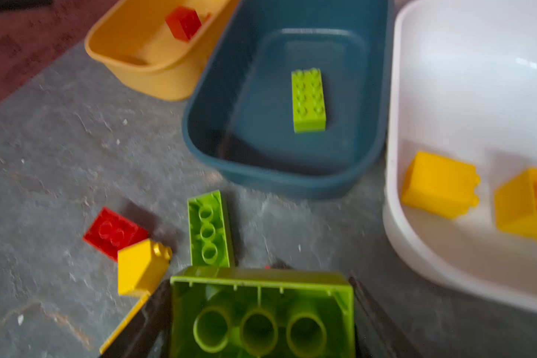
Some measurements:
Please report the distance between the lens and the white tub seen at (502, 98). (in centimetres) The white tub seen at (502, 98) sits about 23.9 cm away.
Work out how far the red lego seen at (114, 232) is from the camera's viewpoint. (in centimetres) It's about 23.0 cm away.
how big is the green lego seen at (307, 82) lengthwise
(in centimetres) Around 6.7 cm, longest side.
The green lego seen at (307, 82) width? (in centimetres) Approximately 3.2 cm.
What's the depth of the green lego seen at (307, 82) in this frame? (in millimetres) It's about 270 mm away.
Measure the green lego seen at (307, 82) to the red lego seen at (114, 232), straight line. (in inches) It's about 9.3 in.
